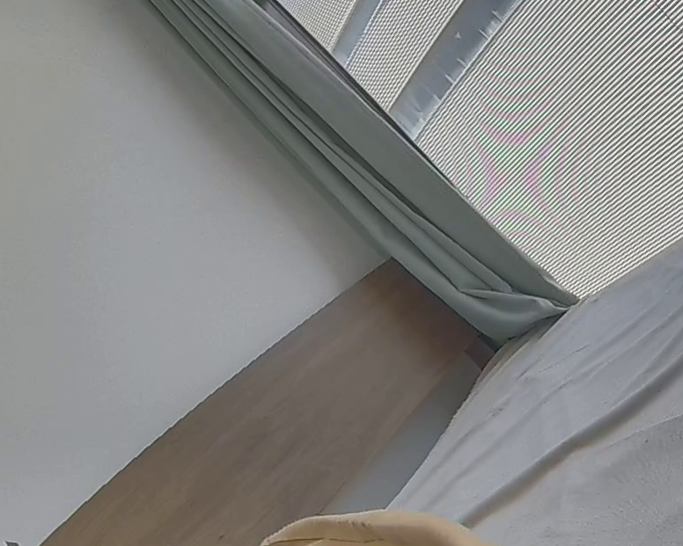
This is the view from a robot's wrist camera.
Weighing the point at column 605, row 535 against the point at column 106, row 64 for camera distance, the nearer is the point at column 605, row 535.
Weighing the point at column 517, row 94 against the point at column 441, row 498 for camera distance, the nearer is the point at column 441, row 498.
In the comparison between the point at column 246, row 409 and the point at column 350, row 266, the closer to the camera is the point at column 246, row 409.
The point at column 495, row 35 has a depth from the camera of 1103 mm.
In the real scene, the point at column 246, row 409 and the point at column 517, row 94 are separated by 1058 mm, point to point.
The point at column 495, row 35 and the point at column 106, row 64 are 1381 mm apart.
